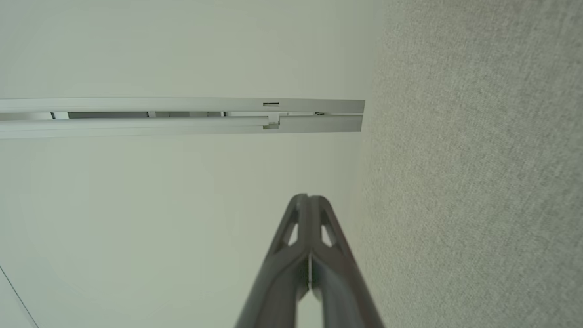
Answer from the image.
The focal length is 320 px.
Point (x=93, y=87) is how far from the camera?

61.4 centimetres, roughly.

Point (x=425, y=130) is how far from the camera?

23.9 centimetres, roughly.

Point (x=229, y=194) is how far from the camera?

71.0 centimetres, roughly.

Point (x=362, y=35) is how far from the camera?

62.3 centimetres, roughly.

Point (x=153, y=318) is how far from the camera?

84.6 centimetres, roughly.

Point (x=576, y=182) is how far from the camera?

12.3 centimetres, roughly.

